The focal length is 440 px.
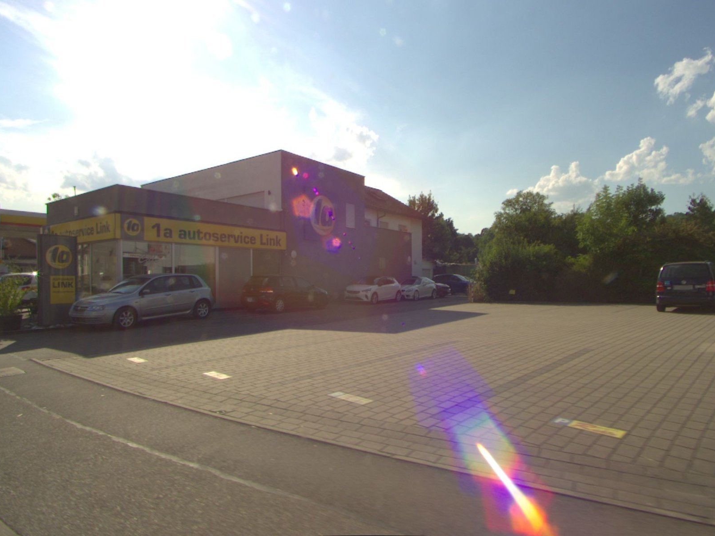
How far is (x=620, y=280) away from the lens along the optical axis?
19.2 m

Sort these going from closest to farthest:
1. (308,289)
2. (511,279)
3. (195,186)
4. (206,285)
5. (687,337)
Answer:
(687,337)
(206,285)
(308,289)
(511,279)
(195,186)

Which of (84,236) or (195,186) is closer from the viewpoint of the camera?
(84,236)

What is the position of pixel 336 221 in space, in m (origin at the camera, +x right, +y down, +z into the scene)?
(-1.10, -2.34, 23.22)

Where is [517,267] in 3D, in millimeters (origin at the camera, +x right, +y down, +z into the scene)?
(8073, -26, 21948)

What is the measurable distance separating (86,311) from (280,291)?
6687 millimetres

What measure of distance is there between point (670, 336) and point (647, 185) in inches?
889

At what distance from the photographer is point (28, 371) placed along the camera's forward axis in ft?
23.4

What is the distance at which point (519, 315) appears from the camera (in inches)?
600

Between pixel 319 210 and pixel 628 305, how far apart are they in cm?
1482

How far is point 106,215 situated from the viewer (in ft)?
48.5

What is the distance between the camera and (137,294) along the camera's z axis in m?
12.9

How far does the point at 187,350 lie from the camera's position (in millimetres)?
8960

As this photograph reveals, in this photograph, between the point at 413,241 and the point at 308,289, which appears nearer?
the point at 308,289

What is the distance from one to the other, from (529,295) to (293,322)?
1299 centimetres

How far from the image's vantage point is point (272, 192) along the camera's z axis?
20769 millimetres

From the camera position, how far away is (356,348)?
8586 mm

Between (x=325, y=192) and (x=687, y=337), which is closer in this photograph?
(x=687, y=337)

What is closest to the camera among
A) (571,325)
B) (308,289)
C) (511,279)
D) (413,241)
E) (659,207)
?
(571,325)

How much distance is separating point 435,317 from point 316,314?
15.5 feet

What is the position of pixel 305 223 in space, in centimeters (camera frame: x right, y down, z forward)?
(-250, -208, 2147)

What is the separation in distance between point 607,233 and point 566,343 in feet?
49.5

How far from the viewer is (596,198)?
20375 millimetres
